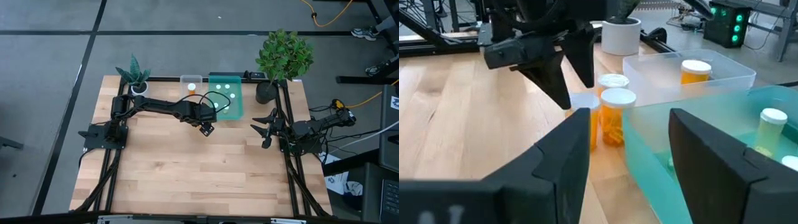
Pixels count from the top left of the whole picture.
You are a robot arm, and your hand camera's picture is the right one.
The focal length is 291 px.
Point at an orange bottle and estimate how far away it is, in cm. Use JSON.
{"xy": [697, 72], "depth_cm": 47.2}
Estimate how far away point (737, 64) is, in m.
0.480
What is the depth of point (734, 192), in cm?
6.4
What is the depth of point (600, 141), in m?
0.413
